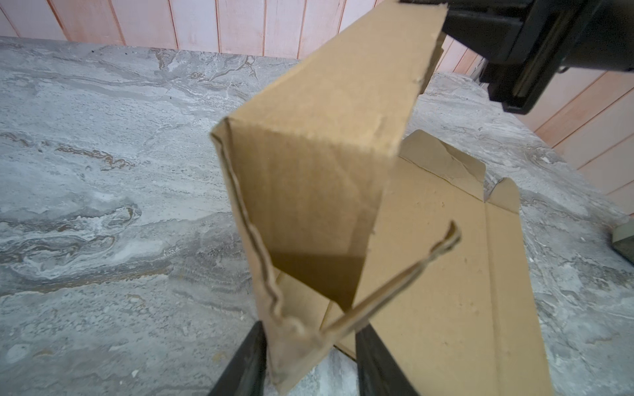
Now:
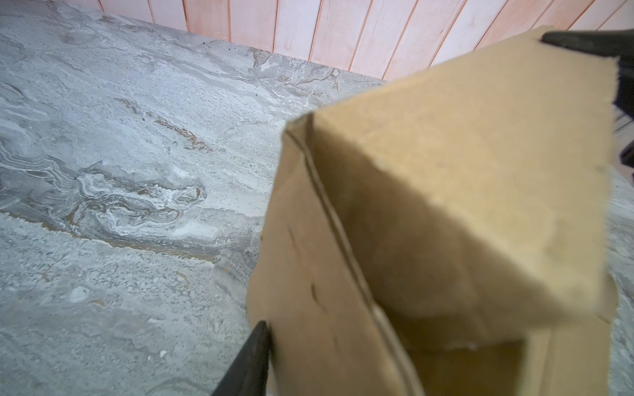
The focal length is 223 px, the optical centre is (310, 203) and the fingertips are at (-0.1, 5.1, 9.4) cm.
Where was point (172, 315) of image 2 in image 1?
[135, 336]
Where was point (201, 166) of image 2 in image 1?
[126, 185]
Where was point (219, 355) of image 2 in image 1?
[194, 353]
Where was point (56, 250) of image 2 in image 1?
out of view
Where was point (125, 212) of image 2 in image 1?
[49, 254]
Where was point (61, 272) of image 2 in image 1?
out of view
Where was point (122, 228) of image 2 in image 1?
[49, 271]
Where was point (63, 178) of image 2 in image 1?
out of view
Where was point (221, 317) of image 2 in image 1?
[187, 320]
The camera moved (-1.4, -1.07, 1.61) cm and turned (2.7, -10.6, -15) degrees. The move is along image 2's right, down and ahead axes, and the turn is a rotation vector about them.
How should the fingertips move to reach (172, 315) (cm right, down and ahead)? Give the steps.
Match in image 1: (135, 336)
Lens distortion: small
Corrected for the turn = (135, 336) rotated by (-2.7, 10.6, 15) degrees = (165, 292)
Parallax in y = 292 − 315 = -23 px
Pixels from centre = 292 − 203 = 89 px
Depth = (focal length × move down − pixels from centre × move ahead) ÷ parallax = (223 × (-1.07) − 89 × 1.61) ÷ (-23) = (-238.61 − 143.29) ÷ (-23) = -381.9 ÷ (-23) = 16.6 cm
Right of the camera ≈ -10.3 cm
Down from the camera ≈ 7.8 cm
From the fingertips = (right, down, depth) − fingertips = (-10.3, 7.8, 16.6) − (-0.1, 5.1, 9.4) = (-10.2, 2.7, 7.2) cm
If I closed now, would that point be between the fingertips? no
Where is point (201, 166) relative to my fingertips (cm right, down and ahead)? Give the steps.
Match in image 1: (126, 185)
Lens distortion: small
Corrected for the turn = (126, 185) rotated by (-2.7, 10.6, 15) degrees = (195, 161)
Parallax in x = 195 − 201 = -6 px, too small to triangulate
Depth by eye ≈ 22.8 cm
Right of the camera ≈ -11.2 cm
Down from the camera ≈ -3.6 cm
From the fingertips = (right, down, depth) − fingertips = (-11.2, -3.6, 22.8) − (-0.1, 5.1, 9.4) = (-11.1, -8.7, 13.4) cm
If I closed now, would that point be between the fingertips? no
